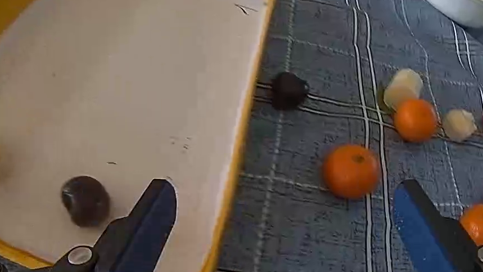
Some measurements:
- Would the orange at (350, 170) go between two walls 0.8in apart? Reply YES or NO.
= NO
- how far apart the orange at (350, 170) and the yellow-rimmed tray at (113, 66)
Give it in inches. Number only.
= 7.7
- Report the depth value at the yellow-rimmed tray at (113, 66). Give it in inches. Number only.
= 9.9
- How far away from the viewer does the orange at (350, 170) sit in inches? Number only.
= 8.5
